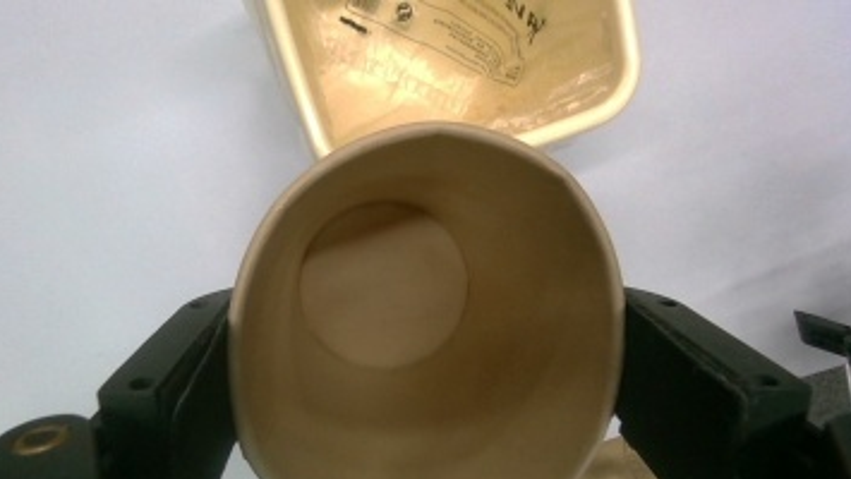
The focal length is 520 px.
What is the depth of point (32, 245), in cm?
34.7
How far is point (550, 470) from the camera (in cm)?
9.3
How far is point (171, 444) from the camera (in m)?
0.064
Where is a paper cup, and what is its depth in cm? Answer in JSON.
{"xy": [425, 348], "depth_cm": 16.2}
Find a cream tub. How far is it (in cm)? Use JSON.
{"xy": [456, 61], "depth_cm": 34.9}
